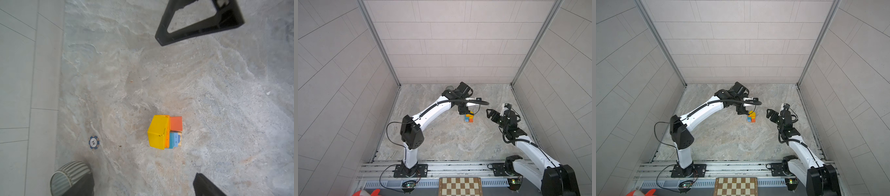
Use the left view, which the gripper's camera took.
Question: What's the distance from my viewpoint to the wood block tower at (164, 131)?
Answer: 9 inches

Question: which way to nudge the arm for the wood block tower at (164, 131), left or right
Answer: right

